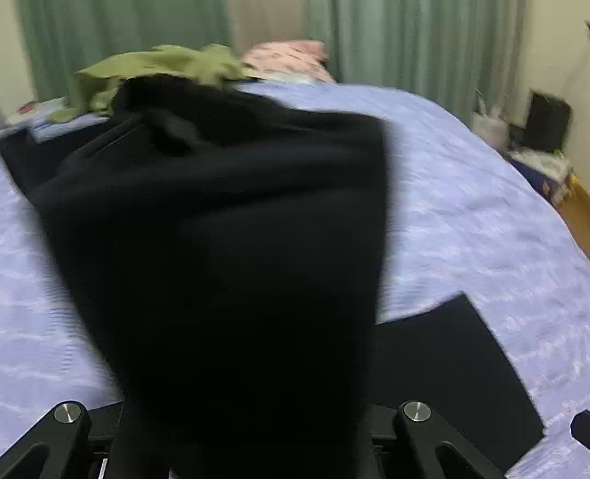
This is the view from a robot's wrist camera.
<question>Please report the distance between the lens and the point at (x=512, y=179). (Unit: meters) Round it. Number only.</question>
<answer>0.71</answer>
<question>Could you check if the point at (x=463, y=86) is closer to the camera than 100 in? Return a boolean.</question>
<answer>true</answer>
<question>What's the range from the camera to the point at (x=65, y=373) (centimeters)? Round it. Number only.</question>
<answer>30</answer>
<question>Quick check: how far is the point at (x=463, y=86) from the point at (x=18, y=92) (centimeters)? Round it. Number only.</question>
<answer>298</answer>
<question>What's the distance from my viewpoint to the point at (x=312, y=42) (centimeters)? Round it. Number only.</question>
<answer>152</answer>
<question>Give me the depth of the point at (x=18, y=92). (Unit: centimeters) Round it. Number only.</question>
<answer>154</answer>
